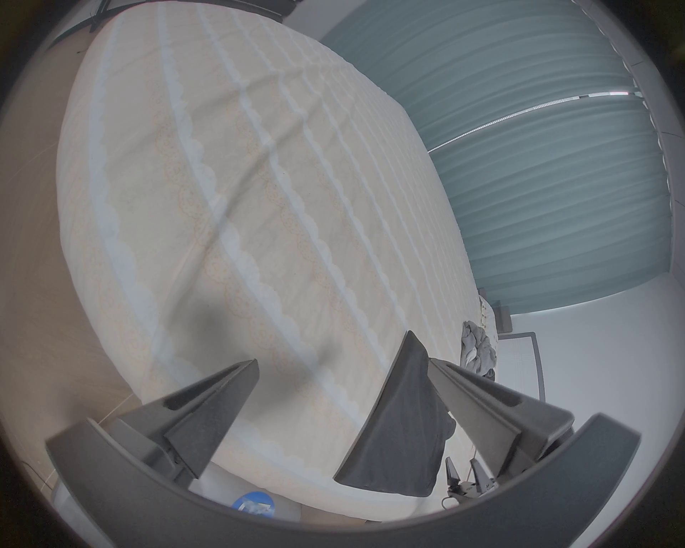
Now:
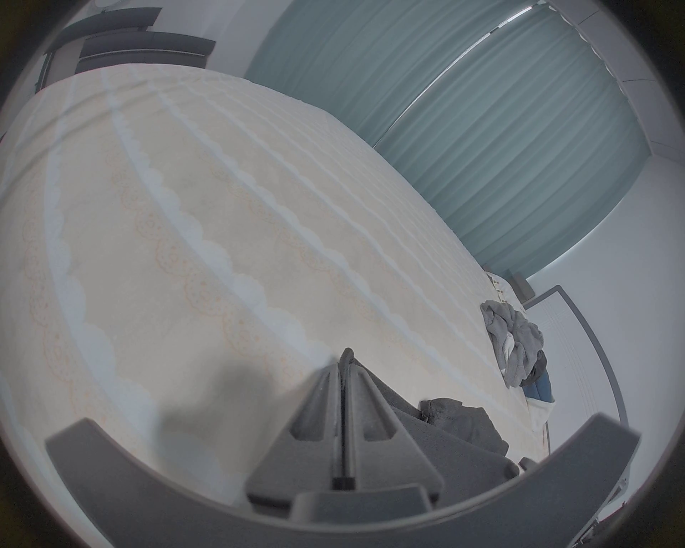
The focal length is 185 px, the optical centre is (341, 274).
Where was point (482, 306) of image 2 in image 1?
[464, 323]
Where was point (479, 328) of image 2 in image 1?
[457, 336]
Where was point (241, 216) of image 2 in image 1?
[390, 259]
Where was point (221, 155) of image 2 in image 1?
[376, 207]
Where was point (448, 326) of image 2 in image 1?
[442, 328]
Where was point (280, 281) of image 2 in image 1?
[400, 294]
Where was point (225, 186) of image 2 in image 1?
[383, 237]
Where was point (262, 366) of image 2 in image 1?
[396, 326]
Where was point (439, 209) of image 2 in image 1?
[462, 228]
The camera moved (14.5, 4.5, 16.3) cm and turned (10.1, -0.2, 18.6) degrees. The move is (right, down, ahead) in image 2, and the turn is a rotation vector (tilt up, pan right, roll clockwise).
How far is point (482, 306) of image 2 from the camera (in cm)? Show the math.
Same point in image 1: (464, 323)
Lens distortion: too large to triangulate
Estimated depth ≈ 42.9 cm
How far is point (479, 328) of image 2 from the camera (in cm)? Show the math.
Same point in image 1: (457, 336)
Lens distortion: too large to triangulate
Estimated depth ≈ 32.9 cm
